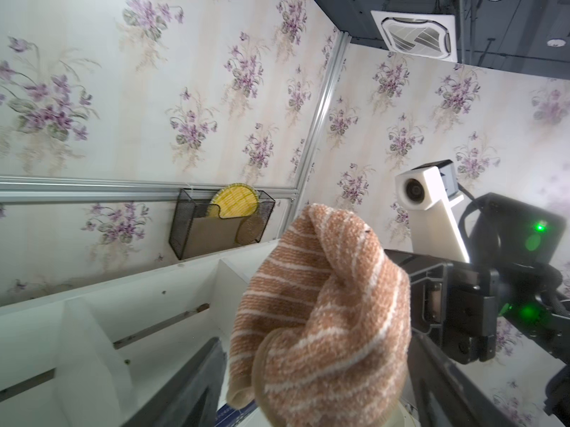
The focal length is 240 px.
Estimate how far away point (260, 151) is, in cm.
76.2
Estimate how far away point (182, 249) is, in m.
0.56
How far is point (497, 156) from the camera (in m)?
0.68
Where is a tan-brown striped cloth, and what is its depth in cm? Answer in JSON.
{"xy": [322, 334], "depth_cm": 10.5}
